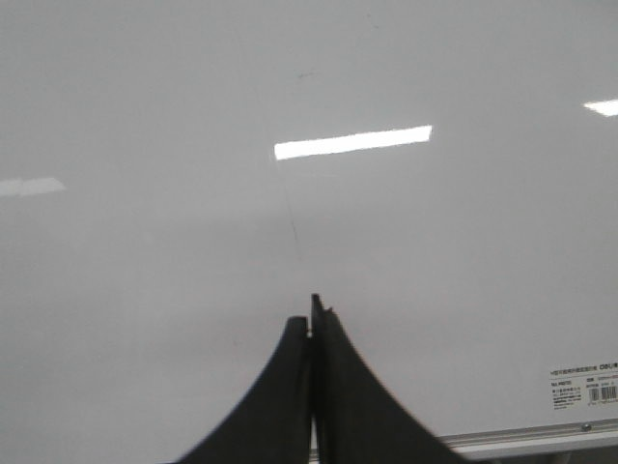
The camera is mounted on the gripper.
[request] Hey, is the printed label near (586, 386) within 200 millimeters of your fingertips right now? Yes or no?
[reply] No.
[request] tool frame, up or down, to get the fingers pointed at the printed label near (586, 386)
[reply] Down.
